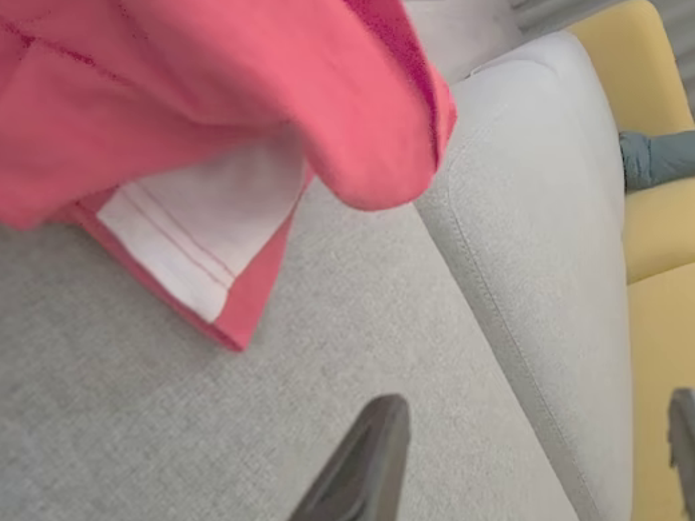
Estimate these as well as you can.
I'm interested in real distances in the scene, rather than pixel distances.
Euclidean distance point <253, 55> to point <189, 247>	75 millimetres
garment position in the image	<120, 32>
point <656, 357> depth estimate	1206 millimetres
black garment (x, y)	not found
